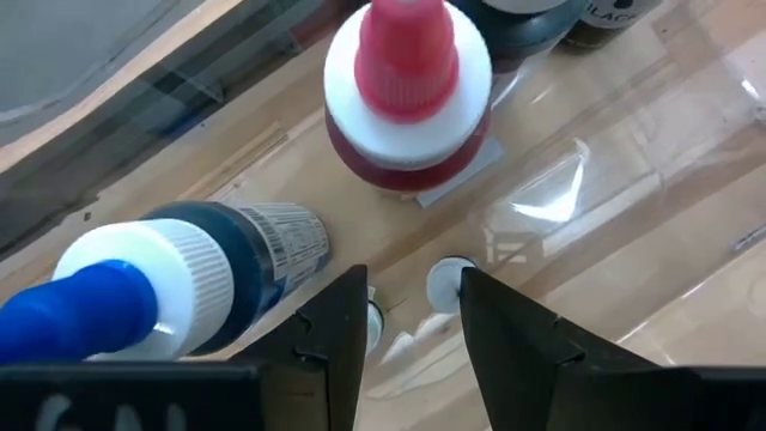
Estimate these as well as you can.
Moving your eyes upward from the bottom of the picture, which do you hit first: the small red-labelled bottle @ x=408, y=66 or the white cap @ x=445, y=274?
Answer: the white cap
Flicking between left and right images of a stereo camera here, which would appear to jump less: the white cap @ x=445, y=274 or the small red-labelled bottle @ x=408, y=66?
Answer: the white cap
